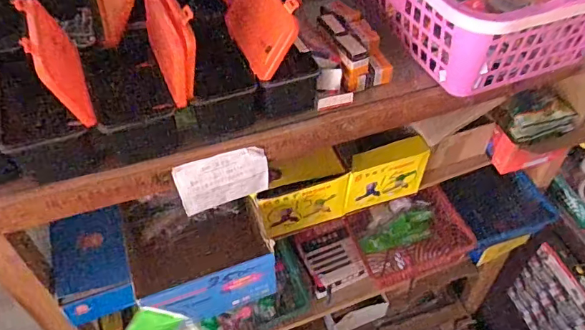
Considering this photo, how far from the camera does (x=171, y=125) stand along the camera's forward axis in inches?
22.02

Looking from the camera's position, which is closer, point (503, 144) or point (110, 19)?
point (110, 19)

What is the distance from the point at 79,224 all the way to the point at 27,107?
22.7 cm

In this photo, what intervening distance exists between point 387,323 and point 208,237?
86.3 cm

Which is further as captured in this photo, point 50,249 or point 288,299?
point 288,299

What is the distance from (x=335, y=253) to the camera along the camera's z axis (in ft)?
3.29

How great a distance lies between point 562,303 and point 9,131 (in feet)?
3.88

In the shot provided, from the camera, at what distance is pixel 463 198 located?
1.10m

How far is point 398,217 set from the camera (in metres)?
1.01

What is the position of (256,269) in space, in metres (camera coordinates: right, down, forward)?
(-0.047, 0.145, 0.674)

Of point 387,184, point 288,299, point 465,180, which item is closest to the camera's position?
point 387,184

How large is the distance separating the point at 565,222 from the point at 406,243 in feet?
1.26

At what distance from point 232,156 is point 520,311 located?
3.715 ft

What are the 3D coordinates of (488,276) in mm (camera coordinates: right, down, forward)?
(595, 336, 1368)

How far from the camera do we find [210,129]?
0.56m

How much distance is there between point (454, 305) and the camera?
1438 millimetres

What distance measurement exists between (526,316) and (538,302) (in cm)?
10.1

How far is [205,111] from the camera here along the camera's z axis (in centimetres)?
55.6

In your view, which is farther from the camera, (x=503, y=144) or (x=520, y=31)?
(x=503, y=144)

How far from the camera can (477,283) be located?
139.9 cm

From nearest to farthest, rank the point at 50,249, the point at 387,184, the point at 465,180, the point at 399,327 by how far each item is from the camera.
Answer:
the point at 50,249 → the point at 387,184 → the point at 465,180 → the point at 399,327

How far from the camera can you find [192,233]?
77.1 cm

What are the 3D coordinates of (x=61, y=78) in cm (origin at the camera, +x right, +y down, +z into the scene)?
(-21.3, -8.2, 47.0)
